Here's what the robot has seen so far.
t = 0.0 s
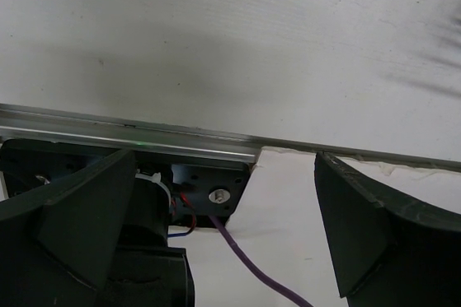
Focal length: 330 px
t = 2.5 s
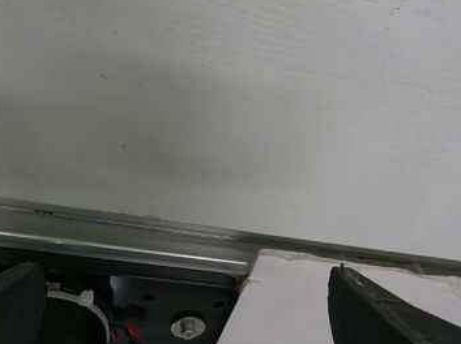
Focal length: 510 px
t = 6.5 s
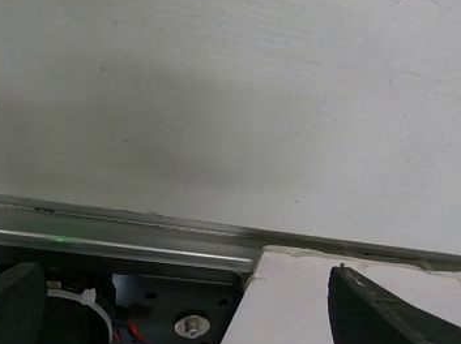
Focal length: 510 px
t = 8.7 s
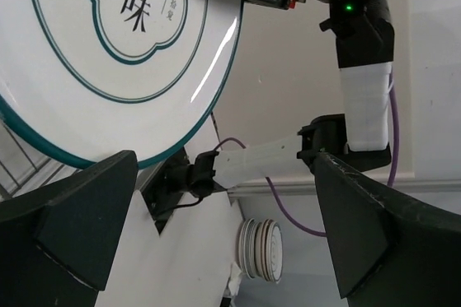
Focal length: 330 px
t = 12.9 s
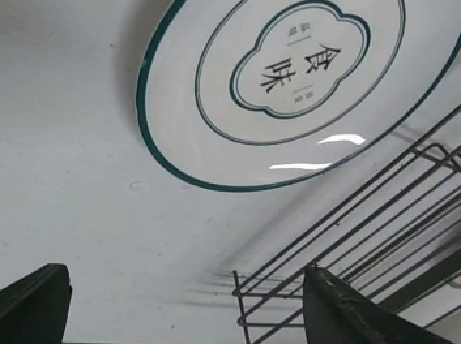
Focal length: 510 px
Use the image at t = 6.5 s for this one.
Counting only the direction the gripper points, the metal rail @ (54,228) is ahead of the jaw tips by 69 mm.
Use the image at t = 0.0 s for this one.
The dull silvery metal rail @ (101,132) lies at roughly 250 mm from the camera.
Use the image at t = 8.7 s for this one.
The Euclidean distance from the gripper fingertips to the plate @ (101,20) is 81 mm.
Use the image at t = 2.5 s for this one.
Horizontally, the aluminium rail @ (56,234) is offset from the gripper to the left.
